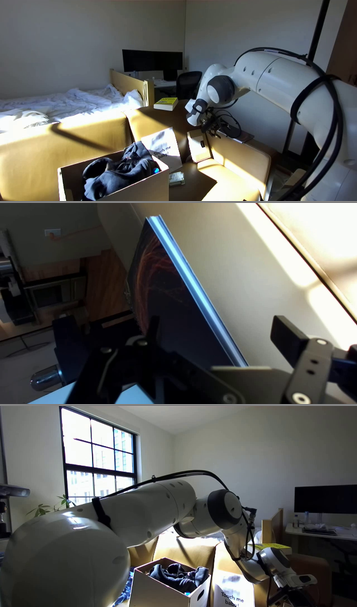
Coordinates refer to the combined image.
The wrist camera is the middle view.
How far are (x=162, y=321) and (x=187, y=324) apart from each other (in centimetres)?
4.8

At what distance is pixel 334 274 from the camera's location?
0.313 m

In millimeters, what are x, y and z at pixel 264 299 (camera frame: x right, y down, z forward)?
(110, -5, 265)

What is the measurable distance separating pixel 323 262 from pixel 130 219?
0.974 feet

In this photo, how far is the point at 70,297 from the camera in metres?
3.556

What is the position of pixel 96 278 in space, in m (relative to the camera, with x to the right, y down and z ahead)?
(-1.169, -0.356, 2.883)

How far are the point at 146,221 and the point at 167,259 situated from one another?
1.74 inches

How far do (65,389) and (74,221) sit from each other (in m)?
1.262

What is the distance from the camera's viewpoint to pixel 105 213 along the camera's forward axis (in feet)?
0.981

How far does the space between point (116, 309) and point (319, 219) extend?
247.9 cm

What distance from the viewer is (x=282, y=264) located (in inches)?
12.71

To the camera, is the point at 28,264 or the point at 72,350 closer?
the point at 72,350

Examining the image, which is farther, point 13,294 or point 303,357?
point 13,294

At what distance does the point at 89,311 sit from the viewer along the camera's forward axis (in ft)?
12.530

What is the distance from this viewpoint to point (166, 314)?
226 mm

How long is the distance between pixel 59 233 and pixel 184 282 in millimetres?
1876

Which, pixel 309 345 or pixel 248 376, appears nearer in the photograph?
pixel 248 376

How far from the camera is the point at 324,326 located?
0.956 feet

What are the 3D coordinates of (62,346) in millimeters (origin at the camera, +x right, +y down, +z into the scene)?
(-735, 266, 1286)

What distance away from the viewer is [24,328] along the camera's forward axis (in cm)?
376.4

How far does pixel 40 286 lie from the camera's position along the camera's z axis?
9.551 ft

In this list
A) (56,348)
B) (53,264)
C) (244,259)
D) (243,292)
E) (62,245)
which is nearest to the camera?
(243,292)

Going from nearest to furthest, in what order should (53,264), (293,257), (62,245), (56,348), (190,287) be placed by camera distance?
(190,287) < (293,257) < (56,348) < (62,245) < (53,264)
